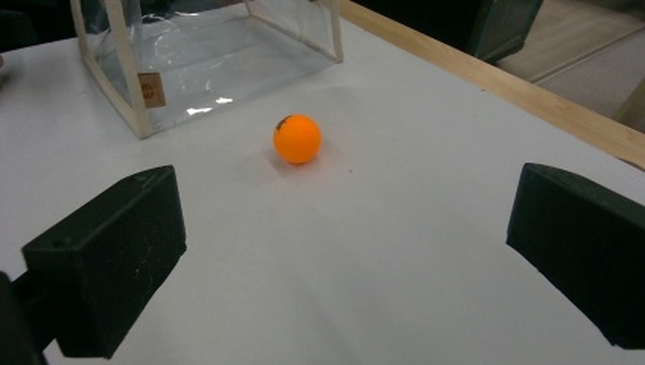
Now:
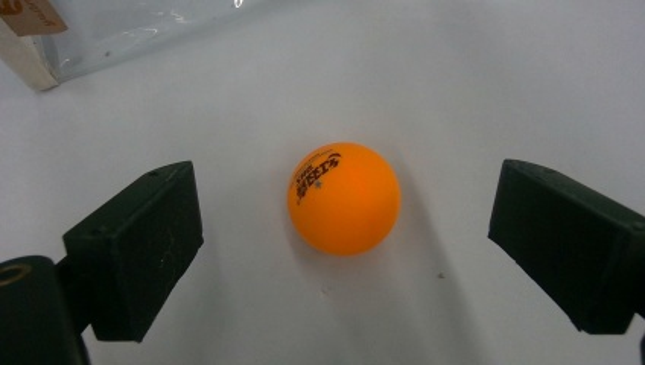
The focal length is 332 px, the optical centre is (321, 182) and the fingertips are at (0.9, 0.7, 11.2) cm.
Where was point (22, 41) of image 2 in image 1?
[145, 111]
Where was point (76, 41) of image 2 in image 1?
[168, 112]
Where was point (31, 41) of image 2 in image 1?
[148, 111]
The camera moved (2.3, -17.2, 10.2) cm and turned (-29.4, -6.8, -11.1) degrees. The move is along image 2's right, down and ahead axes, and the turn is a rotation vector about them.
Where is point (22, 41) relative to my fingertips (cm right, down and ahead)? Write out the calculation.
In image 1: (145, 111)
Lens distortion: small
Without the rotation = (145, 111) rotated by (29.4, 6.8, 11.1) degrees = (186, -141)
Shift in y = -141 - 41 = -182 px
Pixels from centre = -141 - 182 = -323 px
Depth = (focal length * move down - pixels from centre * move ahead) / shift = (332 * (-17.2) - (-323) * 10.2) / (-182) = (-5710.4 - (-3294.6)) / (-182) = -2415.8 / (-182) = 13.3 cm
Right of the camera = (x - centre x) * depth / focal length = (22 - 321) * 13.3 / 332 = -12.0 cm
Down from the camera = (y - centre y) * depth / focal length = (41 - 182) * 13.3 / 332 = -5.6 cm
From the fingertips = (right, down, depth) - fingertips = (-12.0, -5.6, 13.3) - (0.9, 0.7, 11.2) = (-12.9, -6.3, 2.1) cm
Is that point where the fingertips would close? no
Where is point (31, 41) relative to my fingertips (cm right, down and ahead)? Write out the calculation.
In image 1: (148, 111)
Lens distortion: small
Without the rotation = (148, 111) rotated by (29.4, 6.8, 11.1) degrees = (189, -140)
Shift in y = -140 - 41 = -181 px
Pixels from centre = -140 - 182 = -322 px
Depth = (focal length * move down - pixels from centre * move ahead) / shift = (332 * (-17.2) - (-322) * 10.2) / (-181) = (-5710.4 - (-3284.4)) / (-181) = -2426 / (-181) = 13.4 cm
Right of the camera = (x - centre x) * depth / focal length = (31 - 321) * 13.4 / 332 = -11.7 cm
Down from the camera = (y - centre y) * depth / focal length = (41 - 182) * 13.4 / 332 = -5.7 cm
From the fingertips = (right, down, depth) - fingertips = (-11.7, -5.7, 13.4) - (0.9, 0.7, 11.2) = (-12.6, -6.4, 2.2) cm
Is that point where the fingertips would close? no
